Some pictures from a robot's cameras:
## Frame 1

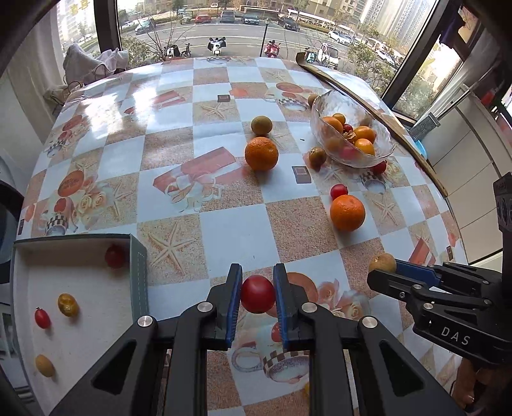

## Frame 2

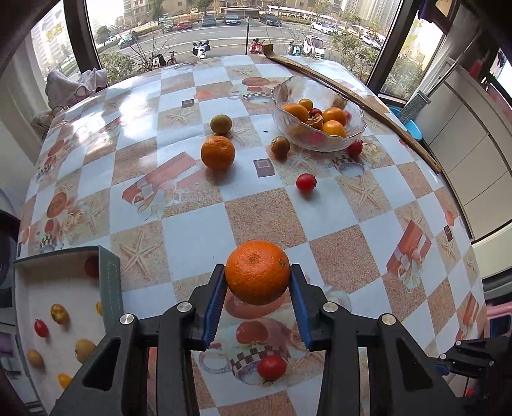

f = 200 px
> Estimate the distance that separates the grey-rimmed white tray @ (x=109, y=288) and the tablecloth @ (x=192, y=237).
94 mm
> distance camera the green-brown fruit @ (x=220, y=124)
218 mm
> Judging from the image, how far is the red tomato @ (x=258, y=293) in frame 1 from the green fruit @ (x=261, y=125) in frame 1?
197 mm
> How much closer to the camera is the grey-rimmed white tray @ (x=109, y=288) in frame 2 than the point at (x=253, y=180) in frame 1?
82 mm
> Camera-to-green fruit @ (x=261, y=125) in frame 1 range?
224 mm
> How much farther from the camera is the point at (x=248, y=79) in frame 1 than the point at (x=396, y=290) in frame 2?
132 mm
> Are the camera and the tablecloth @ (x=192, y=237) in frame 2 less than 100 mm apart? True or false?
false
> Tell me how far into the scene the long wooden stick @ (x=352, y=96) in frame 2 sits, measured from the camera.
293 mm
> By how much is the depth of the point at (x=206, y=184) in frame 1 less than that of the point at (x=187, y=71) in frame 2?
103 mm
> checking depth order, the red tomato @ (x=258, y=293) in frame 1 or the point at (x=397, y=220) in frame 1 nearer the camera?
the red tomato @ (x=258, y=293) in frame 1
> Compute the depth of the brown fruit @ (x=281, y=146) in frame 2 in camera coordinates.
212 mm
